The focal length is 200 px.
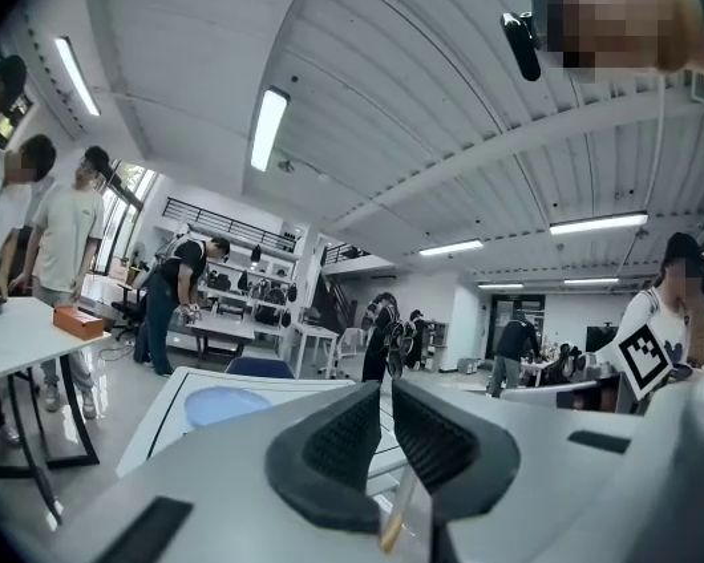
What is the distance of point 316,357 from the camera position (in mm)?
3666

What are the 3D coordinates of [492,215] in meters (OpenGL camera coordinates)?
(1.996, 0.963, -2.381)

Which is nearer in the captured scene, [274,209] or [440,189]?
[440,189]

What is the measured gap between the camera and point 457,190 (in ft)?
7.06

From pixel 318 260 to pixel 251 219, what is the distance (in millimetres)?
3278

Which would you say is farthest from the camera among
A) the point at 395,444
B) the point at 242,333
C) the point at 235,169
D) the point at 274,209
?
the point at 274,209

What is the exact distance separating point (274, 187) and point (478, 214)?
328.3 centimetres

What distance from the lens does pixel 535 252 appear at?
2837mm

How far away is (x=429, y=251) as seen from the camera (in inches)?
124.75

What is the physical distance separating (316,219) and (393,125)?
2477 mm

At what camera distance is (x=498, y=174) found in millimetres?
1664

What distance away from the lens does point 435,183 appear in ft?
6.49

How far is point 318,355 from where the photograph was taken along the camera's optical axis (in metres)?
3.67

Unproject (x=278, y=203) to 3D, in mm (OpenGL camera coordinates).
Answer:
(-1368, 1405, -3486)

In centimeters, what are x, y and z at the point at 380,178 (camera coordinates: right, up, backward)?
(34.3, 133.4, -239.3)

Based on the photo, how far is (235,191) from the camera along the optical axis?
3.13m

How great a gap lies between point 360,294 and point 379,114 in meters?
4.75

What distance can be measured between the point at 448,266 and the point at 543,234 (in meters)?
2.34

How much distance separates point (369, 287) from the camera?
18.607ft

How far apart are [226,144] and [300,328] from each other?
273.0 centimetres

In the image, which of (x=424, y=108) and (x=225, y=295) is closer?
(x=424, y=108)

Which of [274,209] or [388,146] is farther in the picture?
[274,209]

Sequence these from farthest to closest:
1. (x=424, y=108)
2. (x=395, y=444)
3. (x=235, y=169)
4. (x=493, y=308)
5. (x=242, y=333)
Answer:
(x=493, y=308) → (x=235, y=169) → (x=242, y=333) → (x=424, y=108) → (x=395, y=444)
